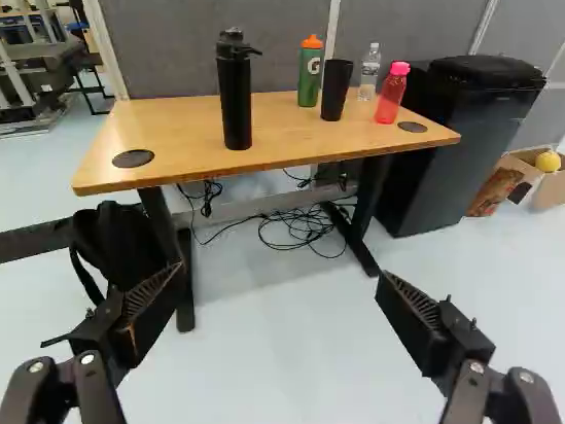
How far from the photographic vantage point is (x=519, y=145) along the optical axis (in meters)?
1.961

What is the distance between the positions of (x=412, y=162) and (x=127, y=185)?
1.164m

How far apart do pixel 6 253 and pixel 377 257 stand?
75.71 inches

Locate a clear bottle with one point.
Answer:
(368,72)

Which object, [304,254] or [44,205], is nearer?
[304,254]

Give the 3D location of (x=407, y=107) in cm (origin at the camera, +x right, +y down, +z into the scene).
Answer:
(58.6, -49.1, 117.9)

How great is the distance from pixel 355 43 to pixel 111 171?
1119 mm

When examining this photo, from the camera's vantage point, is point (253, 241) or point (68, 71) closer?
point (253, 241)

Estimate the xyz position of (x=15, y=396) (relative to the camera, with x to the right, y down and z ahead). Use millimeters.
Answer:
(-99, 68, 84)

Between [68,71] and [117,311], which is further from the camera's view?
[68,71]

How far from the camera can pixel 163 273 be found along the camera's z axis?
0.525 feet

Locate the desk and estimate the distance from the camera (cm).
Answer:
(182, 152), 63.1 cm

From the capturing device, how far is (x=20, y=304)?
100.3cm

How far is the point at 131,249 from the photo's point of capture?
907mm

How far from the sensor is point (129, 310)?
0.124 m

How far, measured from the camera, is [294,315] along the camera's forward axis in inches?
39.99

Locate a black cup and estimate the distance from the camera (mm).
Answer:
[337, 92], 775 mm

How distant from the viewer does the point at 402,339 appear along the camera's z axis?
14.5 centimetres

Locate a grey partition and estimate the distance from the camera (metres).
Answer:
(209, 33), 0.923 metres

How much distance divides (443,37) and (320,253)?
4.038ft

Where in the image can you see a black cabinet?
(453,150)

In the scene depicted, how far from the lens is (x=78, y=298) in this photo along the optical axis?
1.034m

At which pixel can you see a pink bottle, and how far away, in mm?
[392, 94], 778 mm
